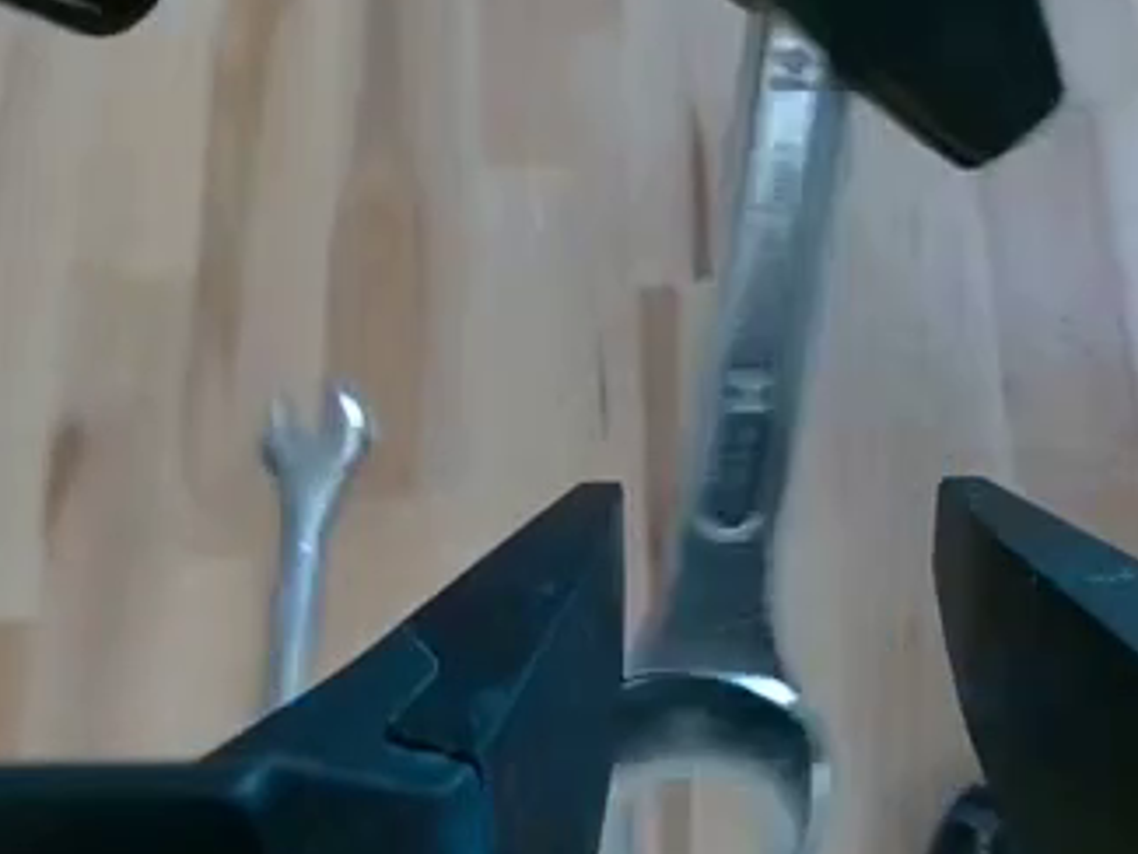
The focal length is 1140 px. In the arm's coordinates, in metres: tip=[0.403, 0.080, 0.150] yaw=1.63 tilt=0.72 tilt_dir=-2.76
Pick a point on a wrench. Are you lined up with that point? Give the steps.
Wrench: at (712, 708)
Spot straight below the gripper: (807, 538)
Gap right in the image ≈ -0.011 m
Gap up in the image ≈ -0.016 m
Image right, in the arm's axes = (cos(yaw), sin(yaw)) = (cos(1.63), sin(1.63)) = (-0.059, 0.998)
Image up, in the arm's axes = (-sin(yaw), cos(yaw)) = (-0.998, -0.059)
Move = gap right × image right + gap up × image up = -0.011 × (-0.059, 0.998) + (-0.016) × (-0.998, -0.059) = (0.017, -0.010) m
New position = tip + move = (0.403, 0.080) + (0.017, -0.010) = (0.420, 0.070) m
Distance to move = √(0.017² + (-0.010)²) = 0.01972 m
Lined up (within 0.02 m)? 0.01972 < 0.02, so yes
